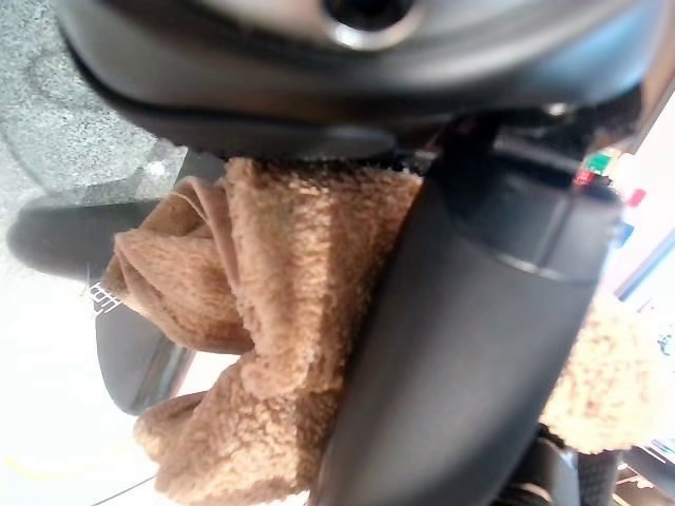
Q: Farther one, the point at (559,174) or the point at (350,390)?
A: point at (350,390)
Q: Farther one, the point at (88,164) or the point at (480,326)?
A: point at (88,164)
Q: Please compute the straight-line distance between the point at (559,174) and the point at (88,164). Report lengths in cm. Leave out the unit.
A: 60.7
